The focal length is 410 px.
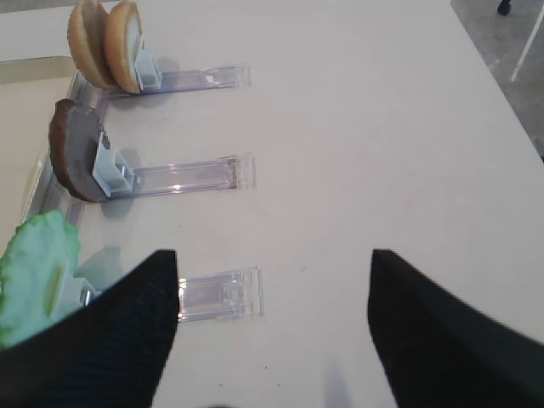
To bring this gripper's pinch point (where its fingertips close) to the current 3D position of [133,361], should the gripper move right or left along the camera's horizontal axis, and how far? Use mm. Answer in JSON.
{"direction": "left", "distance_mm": 29}

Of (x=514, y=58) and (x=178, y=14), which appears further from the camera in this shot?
(x=514, y=58)

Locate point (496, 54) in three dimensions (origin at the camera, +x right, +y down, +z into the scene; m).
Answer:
(0.922, -0.565, 1.737)

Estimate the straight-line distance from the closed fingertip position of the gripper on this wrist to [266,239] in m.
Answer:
0.239

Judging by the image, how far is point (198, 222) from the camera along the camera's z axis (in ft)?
1.233

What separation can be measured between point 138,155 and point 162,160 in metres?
0.028

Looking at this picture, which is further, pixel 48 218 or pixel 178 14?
pixel 178 14

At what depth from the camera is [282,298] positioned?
32.7 centimetres

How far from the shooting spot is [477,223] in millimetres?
355

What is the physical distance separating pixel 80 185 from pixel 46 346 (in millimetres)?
297

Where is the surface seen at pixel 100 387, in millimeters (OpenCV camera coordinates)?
(-30, 33, 71)

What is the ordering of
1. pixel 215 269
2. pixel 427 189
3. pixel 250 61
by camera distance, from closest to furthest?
pixel 215 269 → pixel 427 189 → pixel 250 61

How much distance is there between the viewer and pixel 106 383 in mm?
74

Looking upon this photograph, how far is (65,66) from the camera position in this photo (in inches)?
20.14

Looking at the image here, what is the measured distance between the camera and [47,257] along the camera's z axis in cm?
28.1

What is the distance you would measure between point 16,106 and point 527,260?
21.64 inches

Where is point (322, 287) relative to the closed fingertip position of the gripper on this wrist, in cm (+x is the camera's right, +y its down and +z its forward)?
(3.9, 5.2, 20.8)

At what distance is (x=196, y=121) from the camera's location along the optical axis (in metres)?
0.455

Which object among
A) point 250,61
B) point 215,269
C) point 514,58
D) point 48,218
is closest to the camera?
point 48,218

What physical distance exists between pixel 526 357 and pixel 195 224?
32.8cm

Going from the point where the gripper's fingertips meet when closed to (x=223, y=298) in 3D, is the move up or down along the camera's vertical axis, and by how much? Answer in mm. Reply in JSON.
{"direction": "down", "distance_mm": 61}

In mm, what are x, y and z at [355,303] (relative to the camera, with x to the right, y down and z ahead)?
(62, 86, 320)

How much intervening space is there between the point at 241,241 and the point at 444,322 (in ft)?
0.947

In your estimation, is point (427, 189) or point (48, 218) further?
point (427, 189)

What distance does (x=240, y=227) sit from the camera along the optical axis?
370mm

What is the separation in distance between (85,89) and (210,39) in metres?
0.168

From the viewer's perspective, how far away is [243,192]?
39.3cm
